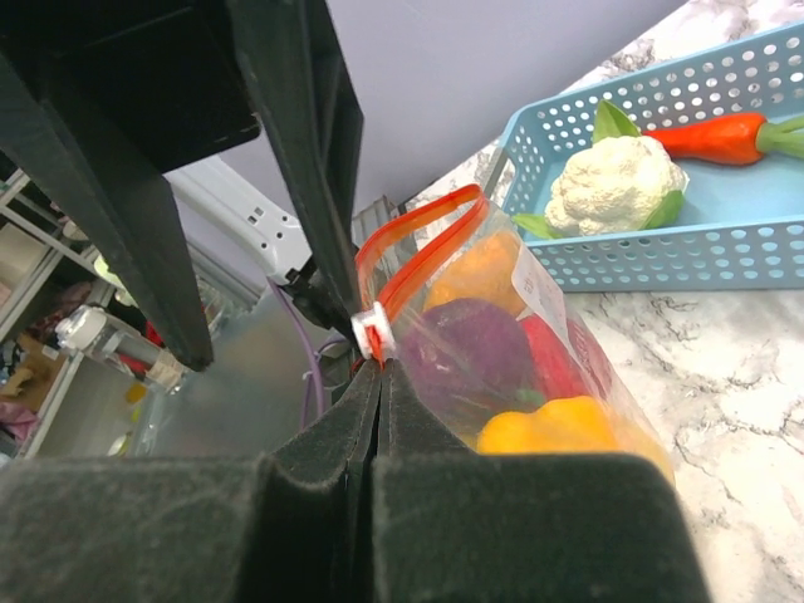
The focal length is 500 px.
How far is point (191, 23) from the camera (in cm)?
13.5
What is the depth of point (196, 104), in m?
0.16
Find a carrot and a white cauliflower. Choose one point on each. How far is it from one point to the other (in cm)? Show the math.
Carrot: pixel (738, 138), depth ≈ 41.1 cm
White cauliflower: pixel (609, 187), depth ≈ 40.8 cm
Gap in the image plane ≈ 11.9 cm
Depth gap = 41.1 − 40.8 = 0.3 cm
Distance = √(gap in the image plane² + depth gap²) = √(11.9² + 0.3²) = 11.9 cm
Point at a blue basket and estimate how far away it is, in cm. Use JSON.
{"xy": [735, 238], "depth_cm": 32.1}
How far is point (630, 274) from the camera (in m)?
0.40
